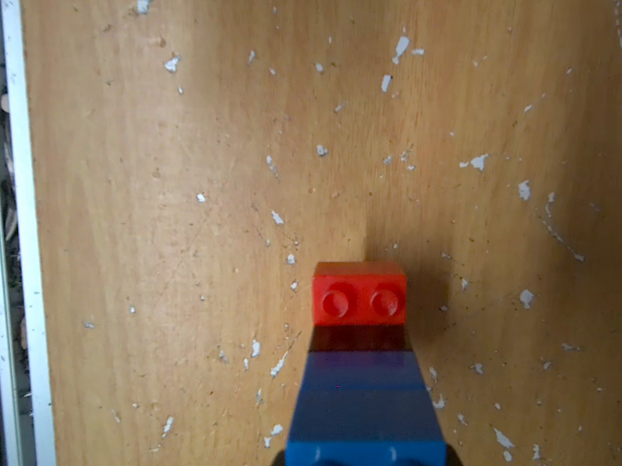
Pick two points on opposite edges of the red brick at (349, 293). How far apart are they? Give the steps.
Actual size ≈ 2.9 cm
Edges: (312, 294), (406, 293)
Size in the image = √((406 − 312)² + (294 − 293)²) = 94 px
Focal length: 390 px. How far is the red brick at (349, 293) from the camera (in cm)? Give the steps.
Distance from the camera = focal length × actual size / size in the image = 390 × 2.9 / 94 = 12.0 cm
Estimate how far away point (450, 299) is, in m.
0.192
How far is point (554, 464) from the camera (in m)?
0.212
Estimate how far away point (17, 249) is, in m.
0.204
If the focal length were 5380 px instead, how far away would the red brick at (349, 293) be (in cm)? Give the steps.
Distance from the camera = focal length × actual size / size in the image = 5380 × 2.9 / 94 = 166.0 cm
